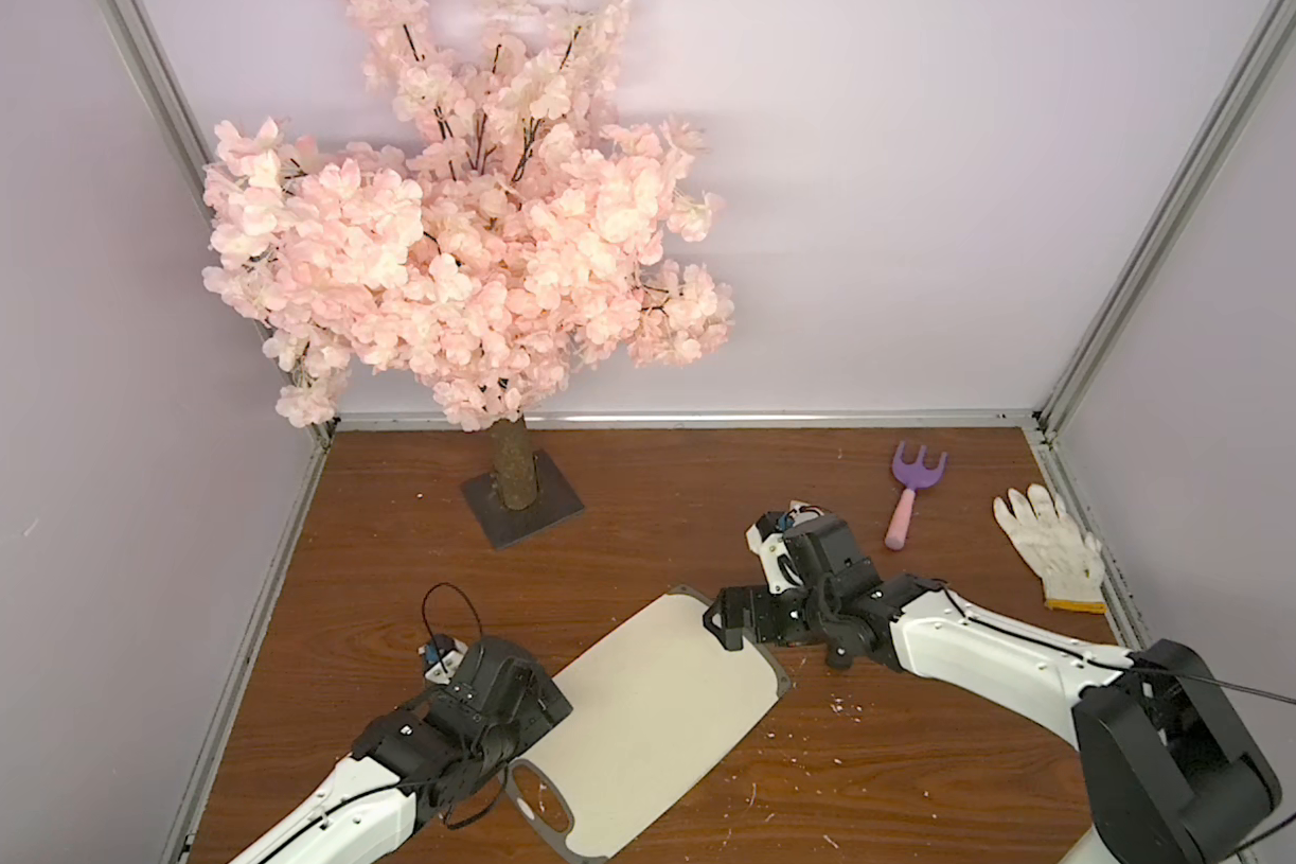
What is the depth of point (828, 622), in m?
0.711
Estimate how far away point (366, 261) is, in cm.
63.5
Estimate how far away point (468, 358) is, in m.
0.768
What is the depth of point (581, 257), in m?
0.695
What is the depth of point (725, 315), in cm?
90.6
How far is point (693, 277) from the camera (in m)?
0.806
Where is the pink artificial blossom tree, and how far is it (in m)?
(514, 237), 0.776 m
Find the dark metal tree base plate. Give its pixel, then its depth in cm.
(554, 500), 114.1 cm
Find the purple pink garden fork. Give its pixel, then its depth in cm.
(915, 476), 114.7 cm
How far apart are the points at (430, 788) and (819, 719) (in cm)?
50.8
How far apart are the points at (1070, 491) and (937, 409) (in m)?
0.238
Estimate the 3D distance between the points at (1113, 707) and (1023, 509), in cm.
71.2
